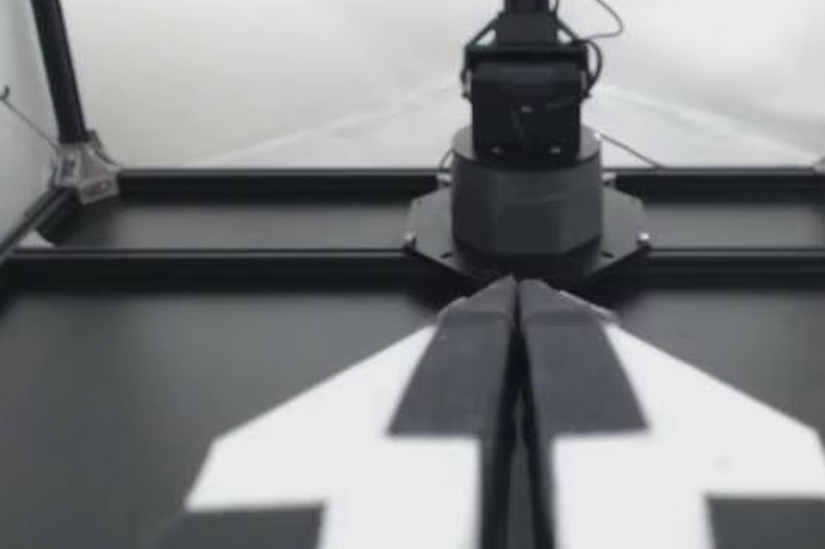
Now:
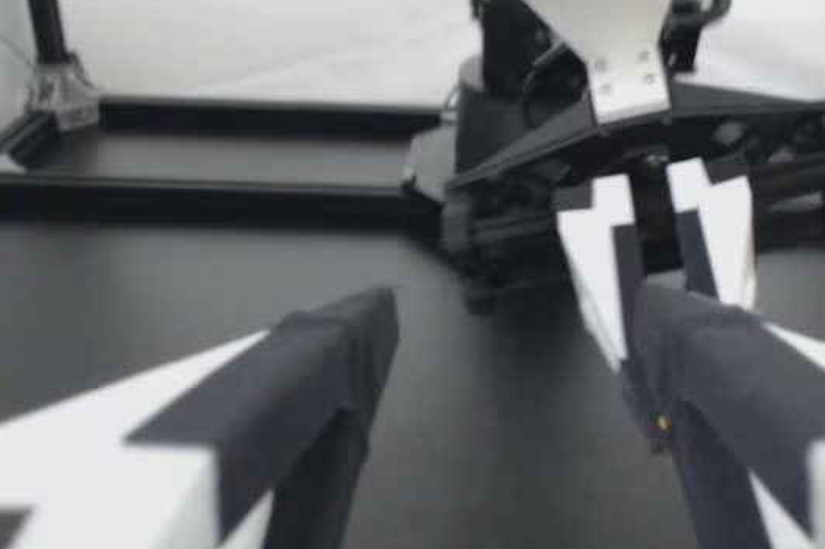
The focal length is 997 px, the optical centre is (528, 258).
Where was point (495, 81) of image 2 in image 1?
[484, 151]
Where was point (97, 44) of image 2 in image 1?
[115, 121]
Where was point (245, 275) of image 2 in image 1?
[263, 337]
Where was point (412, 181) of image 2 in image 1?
[413, 243]
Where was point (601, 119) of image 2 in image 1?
moved
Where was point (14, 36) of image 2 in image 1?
[37, 118]
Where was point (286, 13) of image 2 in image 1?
[289, 85]
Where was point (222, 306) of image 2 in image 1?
[243, 368]
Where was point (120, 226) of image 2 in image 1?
[145, 295]
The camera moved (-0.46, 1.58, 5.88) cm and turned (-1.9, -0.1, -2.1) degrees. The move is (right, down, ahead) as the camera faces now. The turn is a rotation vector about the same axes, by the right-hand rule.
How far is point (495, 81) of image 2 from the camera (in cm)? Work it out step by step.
Same point in image 1: (484, 151)
Lens distortion: small
Without the rotation = (484, 151) rotated by (1.9, 0.1, 2.1) degrees = (490, 116)
Parallax in y = 116 - 81 = 35 px
Pixels from centre = 116 - 258 = -142 px
Depth = (focal length * move down - pixels from centre * move ahead) / parallax = (997 * 1.58 - (-142) * 5.88) / 35 = (1575.26 - (-834.96)) / 35 = 2410.22 / 35 = 68.9 cm
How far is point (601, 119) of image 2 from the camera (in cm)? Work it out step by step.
Same point in image 1: it moved, so can't triangulate
Depth ≈ 33.6 cm
